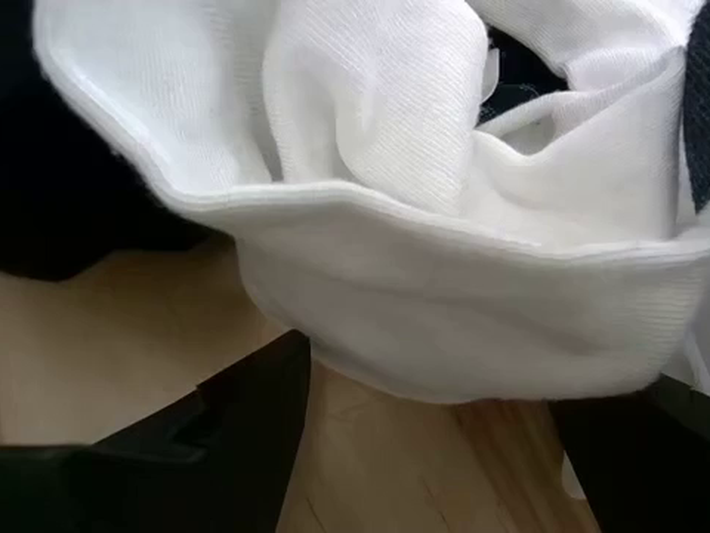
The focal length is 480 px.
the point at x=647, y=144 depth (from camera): 62 mm
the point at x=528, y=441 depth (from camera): 121 mm
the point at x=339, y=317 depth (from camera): 79 mm
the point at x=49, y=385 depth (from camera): 117 mm
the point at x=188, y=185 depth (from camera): 66 mm
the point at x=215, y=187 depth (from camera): 69 mm
